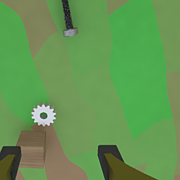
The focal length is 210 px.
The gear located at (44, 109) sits 228 millimetres from the camera.
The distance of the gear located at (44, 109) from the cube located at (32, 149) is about 46 millimetres.
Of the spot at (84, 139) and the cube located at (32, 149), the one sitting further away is the spot at (84, 139).
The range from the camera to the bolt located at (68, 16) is 191 millimetres.
